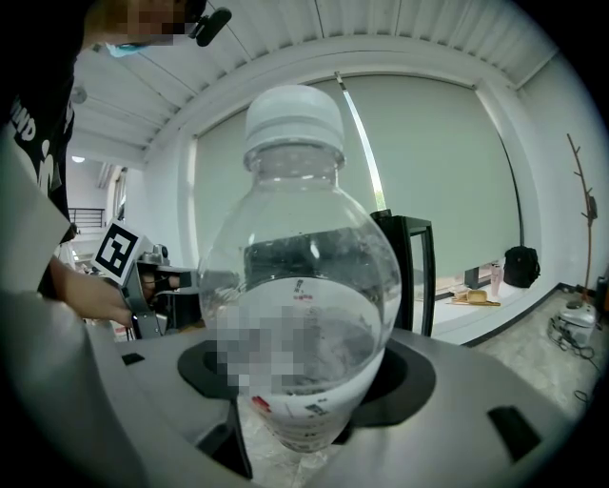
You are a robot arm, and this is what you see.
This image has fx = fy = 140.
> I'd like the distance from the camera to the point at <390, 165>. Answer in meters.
about 0.89 meters
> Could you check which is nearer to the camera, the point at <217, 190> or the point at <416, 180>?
the point at <416, 180>
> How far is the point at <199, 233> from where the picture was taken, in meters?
about 1.29 meters
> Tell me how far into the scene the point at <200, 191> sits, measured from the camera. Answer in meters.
about 1.27 meters
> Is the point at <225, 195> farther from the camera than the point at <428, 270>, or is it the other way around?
the point at <225, 195>
